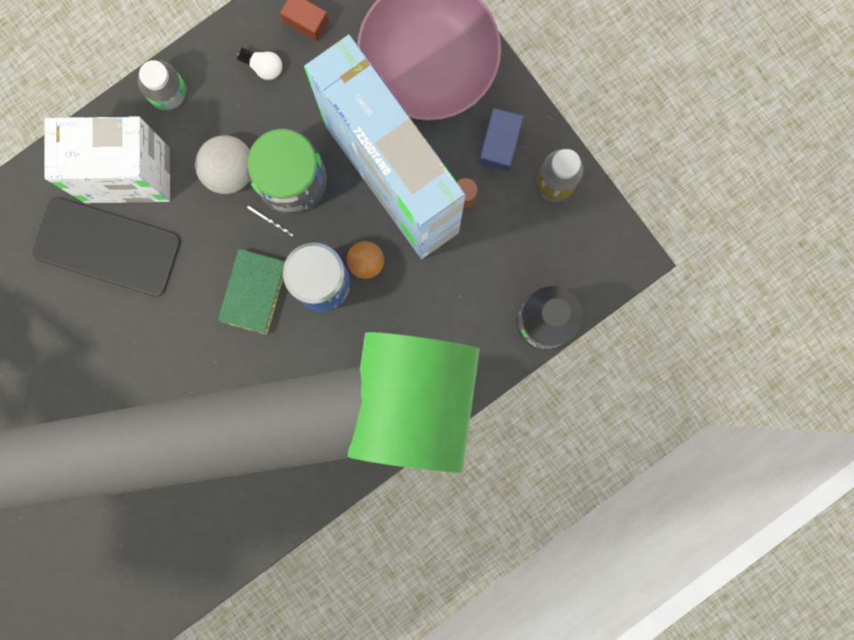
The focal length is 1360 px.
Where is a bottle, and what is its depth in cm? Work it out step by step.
Pixel: (559, 175)
Edge pixels: (541, 166), (576, 183)
Size in pixels = √((576 − 541)² + (183 − 166)²) = 39 px
Real size ≈ 4.3 cm
Distance = focal length × real size / size in pixels = 1360 × 4.3 / 39 = 149.9 cm
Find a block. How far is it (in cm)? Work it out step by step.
Pixel: (501, 140)
Edge pixels: (493, 167), (508, 112)
Size in pixels = √((508 − 493)² + (167 − 112)²) = 57 px
Real size ≈ 6.6 cm
Distance = focal length × real size / size in pixels = 1360 × 6.6 / 57 = 157.5 cm
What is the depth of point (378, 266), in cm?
155.9
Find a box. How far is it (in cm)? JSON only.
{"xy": [107, 159], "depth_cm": 143.0}
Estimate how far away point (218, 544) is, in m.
1.571
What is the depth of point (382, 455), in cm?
90.7
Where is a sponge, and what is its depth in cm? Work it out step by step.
Pixel: (252, 292)
Edge pixels: (242, 327), (263, 255)
Size in pixels = √((263 − 242)² + (327 − 255)²) = 75 px
Real size ≈ 8.6 cm
Distance = focal length × real size / size in pixels = 1360 × 8.6 / 75 = 155.9 cm
